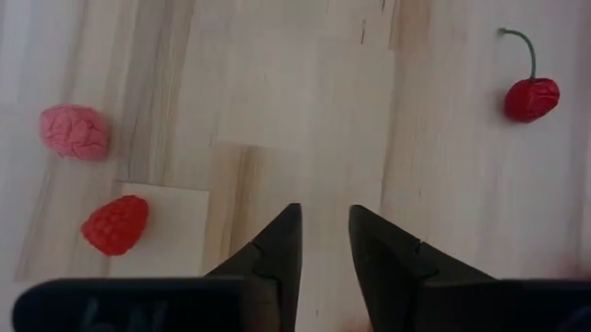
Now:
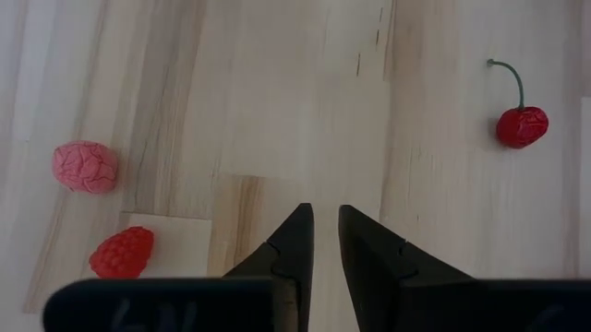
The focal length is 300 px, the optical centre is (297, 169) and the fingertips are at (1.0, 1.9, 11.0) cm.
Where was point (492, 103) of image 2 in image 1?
[502, 73]
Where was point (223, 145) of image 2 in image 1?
[221, 112]
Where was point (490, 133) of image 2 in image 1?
[499, 105]
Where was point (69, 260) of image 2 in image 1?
[61, 228]
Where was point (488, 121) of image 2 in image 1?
[496, 92]
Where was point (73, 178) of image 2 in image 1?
[62, 143]
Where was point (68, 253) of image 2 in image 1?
[60, 221]
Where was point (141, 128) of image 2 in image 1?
[134, 93]
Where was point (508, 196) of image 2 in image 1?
[514, 172]
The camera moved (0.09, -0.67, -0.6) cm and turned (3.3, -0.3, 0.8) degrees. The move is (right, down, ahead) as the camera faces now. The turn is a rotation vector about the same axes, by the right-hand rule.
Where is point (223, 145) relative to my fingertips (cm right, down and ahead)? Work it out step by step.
Same point in image 1: (221, 112)
Lens distortion: small
Without the rotation = (221, 112) rotated by (-3.3, 0.3, -0.8) degrees = (223, 131)
Parallax in y = 131 - 145 = -14 px
Pixels from centre = 131 - 169 = -38 px
Depth = (focal length * move down - pixels from centre * move ahead) / parallax = (300 * (-0.67) - (-38) * (-0.6)) / (-14) = (-201 - 22.8) / (-14) = -223.8 / (-14) = 16.0 cm
Right of the camera = (x - centre x) * depth / focal length = (223 - 297) * 16.0 / 300 = -3.9 cm
Down from the camera = (y - centre y) * depth / focal length = (145 - 169) * 16.0 / 300 = -1.3 cm
From the fingertips = (right, down, depth) - fingertips = (-3.9, -1.3, 16.0) - (1.0, 1.9, 11.0) = (-4.9, -3.2, 5.0) cm
If I closed now, would that point be between the fingertips? no
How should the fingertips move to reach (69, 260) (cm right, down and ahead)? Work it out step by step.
Same point in image 1: (61, 228)
Lens distortion: small
Without the rotation = (61, 228) rotated by (-3.3, 0.3, -0.8) degrees = (61, 249)
Parallax in y = 249 - 260 = -11 px
Pixels from centre = 249 - 169 = 80 px
Depth = (focal length * move down - pixels from centre * move ahead) / parallax = (300 * (-0.67) - 80 * (-0.6)) / (-11) = (-201 - (-48)) / (-11) = -153 / (-11) = 13.9 cm
Right of the camera ≈ -10.7 cm
Down from the camera ≈ 4.3 cm
From the fingertips = (right, down, depth) - fingertips = (-10.7, 4.3, 13.9) - (1.0, 1.9, 11.0) = (-11.7, 2.4, 2.9) cm
If I closed now, would that point be between the fingertips? no
